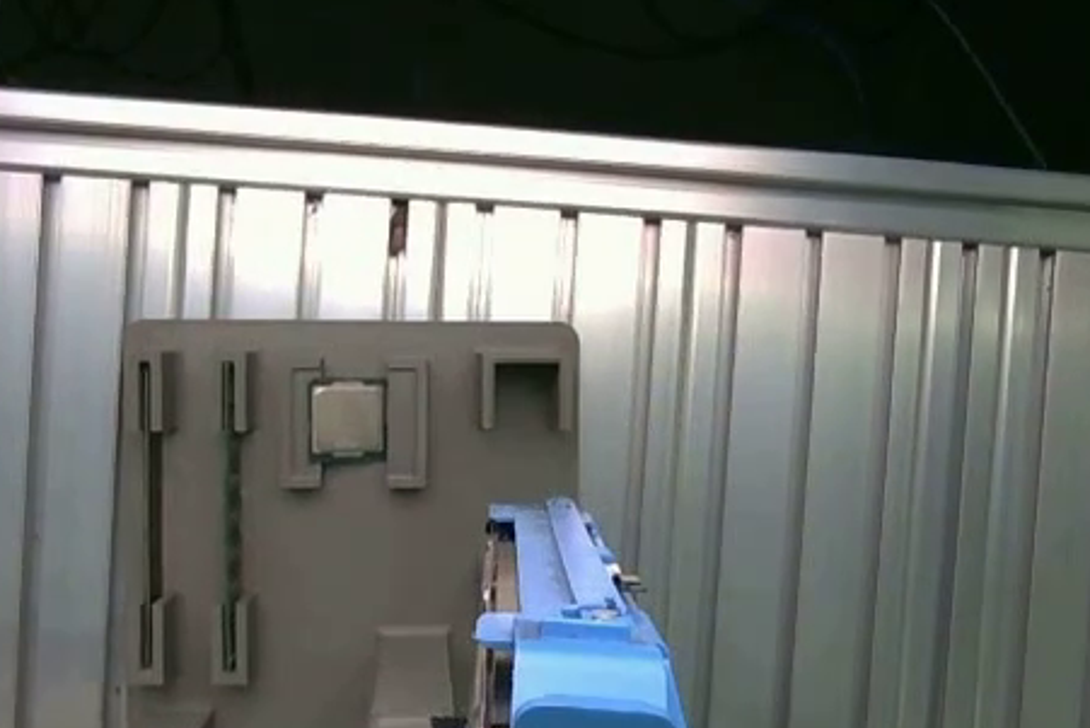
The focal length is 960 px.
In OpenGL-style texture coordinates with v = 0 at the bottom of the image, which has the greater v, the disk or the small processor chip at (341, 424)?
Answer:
the small processor chip
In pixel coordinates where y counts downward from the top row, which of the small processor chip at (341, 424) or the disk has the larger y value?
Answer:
the disk
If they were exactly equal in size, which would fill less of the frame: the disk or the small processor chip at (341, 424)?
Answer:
the small processor chip
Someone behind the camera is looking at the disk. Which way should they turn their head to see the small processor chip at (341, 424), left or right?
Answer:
left
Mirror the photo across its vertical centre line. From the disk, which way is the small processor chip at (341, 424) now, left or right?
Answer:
right
